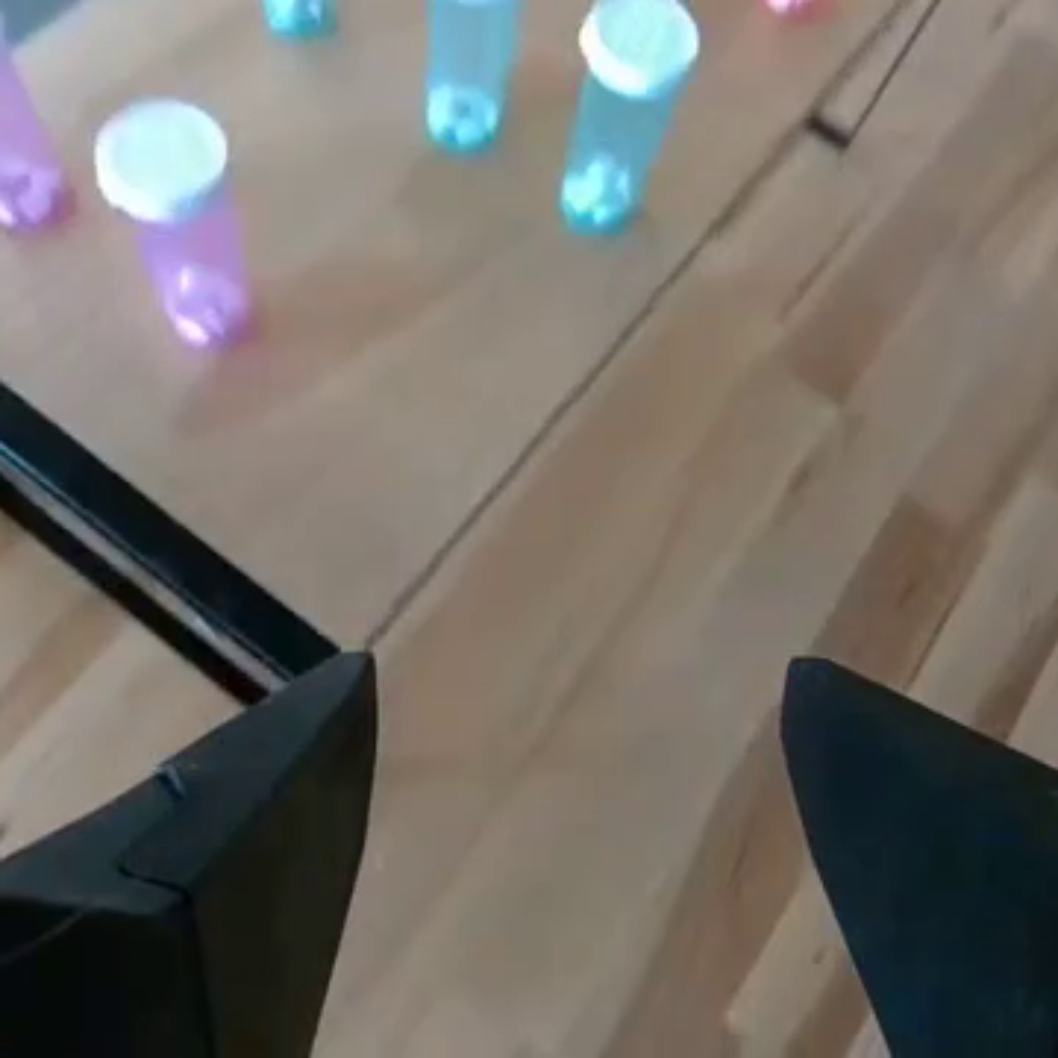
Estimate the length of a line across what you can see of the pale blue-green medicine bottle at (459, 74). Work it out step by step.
Actual span ≈ 2.3 cm
Edge pixels: (426, 73), (509, 77)
Apparent span = √((509 - 426)² + (77 - 73)²) = 83 px
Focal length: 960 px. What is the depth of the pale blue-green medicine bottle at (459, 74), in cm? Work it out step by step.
Distance from the camera = focal length × actual span / apparent span = 960 × 2.3 / 83 = 26.6 cm
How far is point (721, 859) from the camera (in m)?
0.359
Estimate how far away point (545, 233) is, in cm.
27.1
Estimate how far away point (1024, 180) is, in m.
0.494
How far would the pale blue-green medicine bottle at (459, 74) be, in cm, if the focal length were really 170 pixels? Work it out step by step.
Distance from the camera = focal length × actual span / apparent span = 170 × 2.3 / 83 = 4.7 cm
